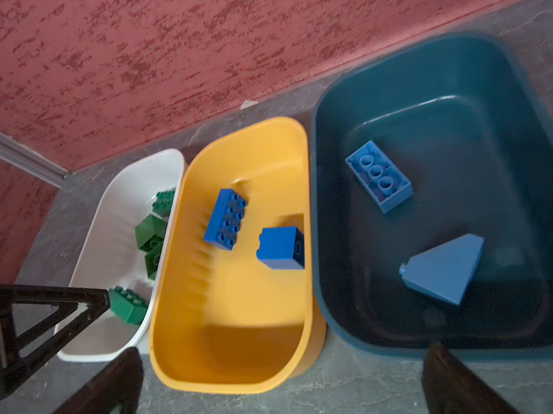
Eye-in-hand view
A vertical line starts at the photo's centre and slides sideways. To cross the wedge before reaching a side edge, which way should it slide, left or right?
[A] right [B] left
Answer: [A]
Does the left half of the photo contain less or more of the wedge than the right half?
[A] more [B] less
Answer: [B]
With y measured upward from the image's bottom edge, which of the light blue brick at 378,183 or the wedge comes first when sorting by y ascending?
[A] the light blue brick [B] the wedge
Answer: [B]
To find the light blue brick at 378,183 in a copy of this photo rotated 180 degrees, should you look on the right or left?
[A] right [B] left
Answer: [B]
